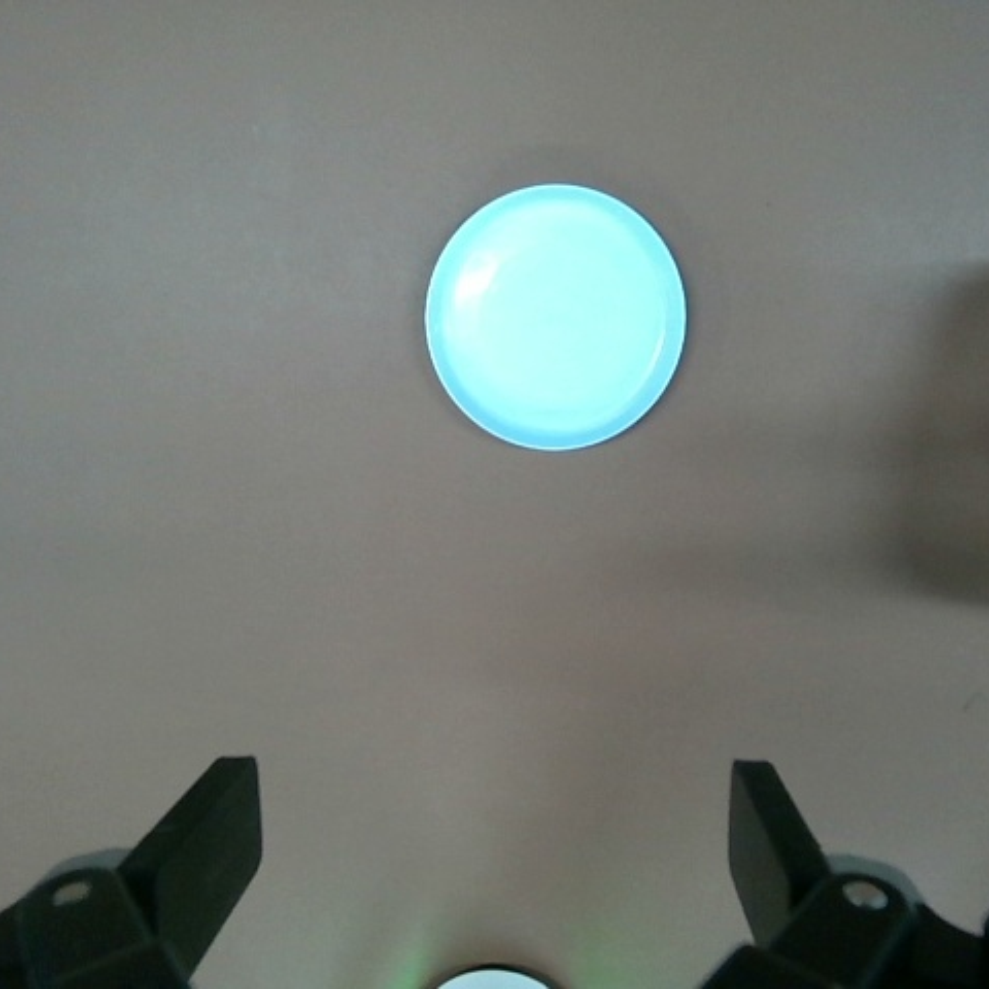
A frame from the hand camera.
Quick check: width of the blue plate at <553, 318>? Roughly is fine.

The physical width of the blue plate at <553, 318> comes out to 18 cm.

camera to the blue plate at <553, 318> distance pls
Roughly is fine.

The range from the camera to the blue plate at <553, 318> is 58 cm.

